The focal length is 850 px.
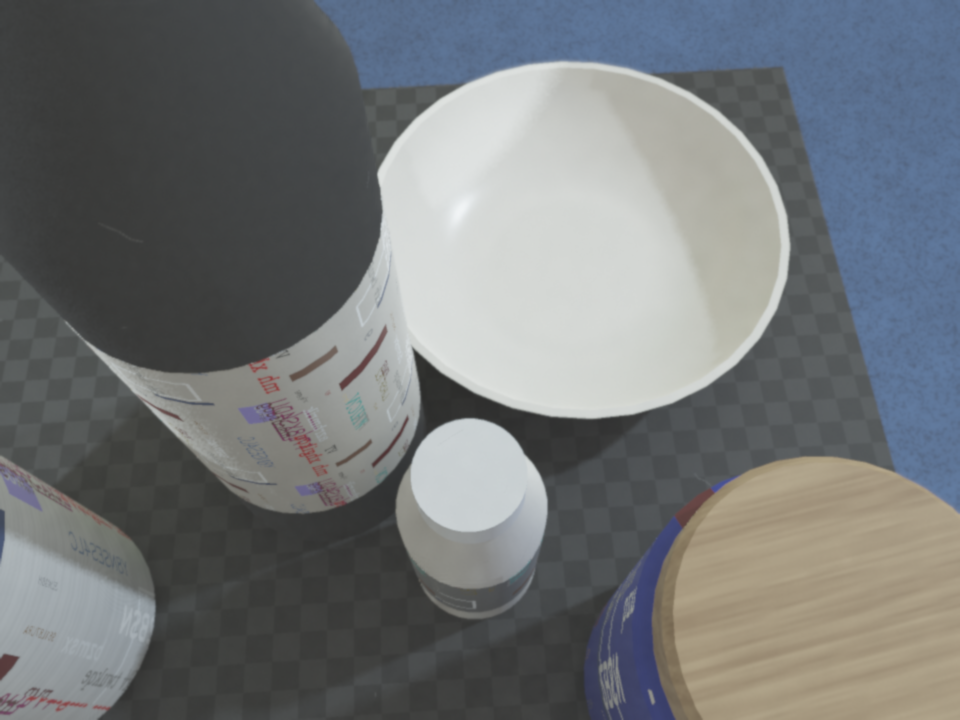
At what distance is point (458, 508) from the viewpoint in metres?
0.213

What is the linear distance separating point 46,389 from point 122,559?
0.320 ft

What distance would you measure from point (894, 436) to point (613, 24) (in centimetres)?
89.0

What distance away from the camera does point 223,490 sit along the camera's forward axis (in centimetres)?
31.9

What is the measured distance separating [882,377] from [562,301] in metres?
1.090

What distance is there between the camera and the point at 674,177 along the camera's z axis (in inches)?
14.19

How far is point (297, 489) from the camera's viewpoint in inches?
9.88

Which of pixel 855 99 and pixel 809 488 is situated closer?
pixel 809 488

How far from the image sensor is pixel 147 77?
12.1 cm

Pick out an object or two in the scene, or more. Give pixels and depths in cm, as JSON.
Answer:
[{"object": "bottle", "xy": [472, 518], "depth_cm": 21.2}]

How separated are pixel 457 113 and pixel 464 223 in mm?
45

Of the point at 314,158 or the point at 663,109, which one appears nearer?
the point at 314,158

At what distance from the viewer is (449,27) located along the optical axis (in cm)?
158.5

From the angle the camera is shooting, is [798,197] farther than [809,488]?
Yes

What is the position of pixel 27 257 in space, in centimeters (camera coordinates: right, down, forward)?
(-7.6, -1.7, 14.2)

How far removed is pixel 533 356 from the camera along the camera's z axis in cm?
33.6

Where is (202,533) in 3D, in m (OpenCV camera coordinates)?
(-0.102, 0.064, 0.312)

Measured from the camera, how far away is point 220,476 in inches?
10.10
